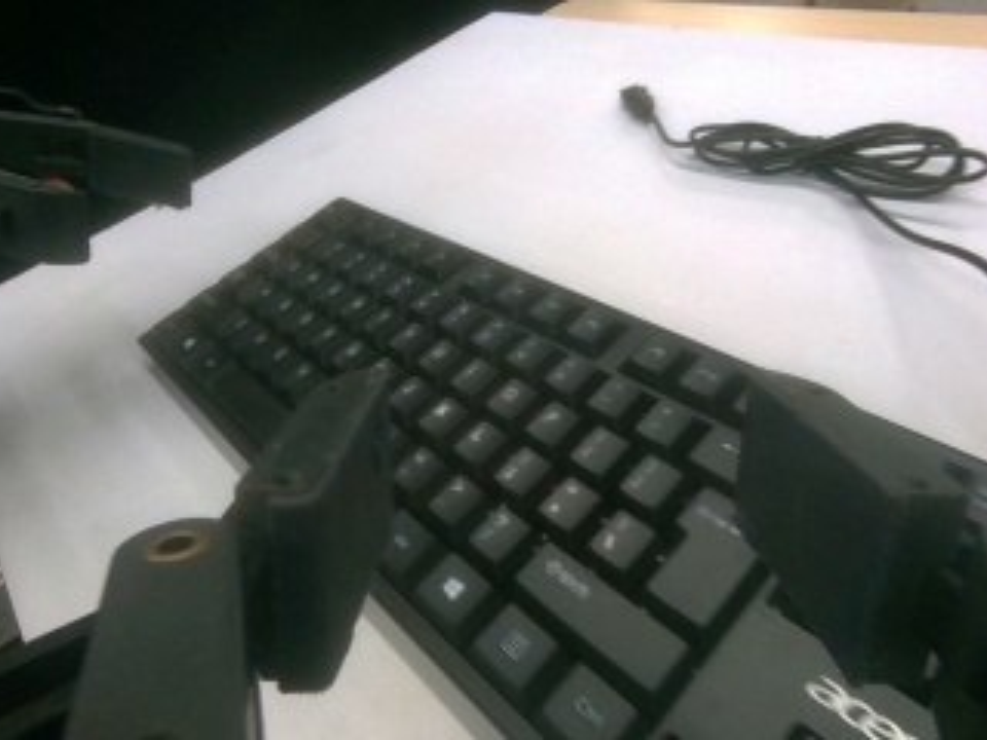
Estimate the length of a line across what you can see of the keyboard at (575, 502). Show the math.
True span ≈ 12.5 cm
Opposite edges: (422, 645), (731, 357)
Apparent span = sqrt((731 - 422)^2 + (645 - 357)^2) = 422 px
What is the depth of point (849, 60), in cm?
37.8
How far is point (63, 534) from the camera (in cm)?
25.8
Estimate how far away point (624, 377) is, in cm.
21.5
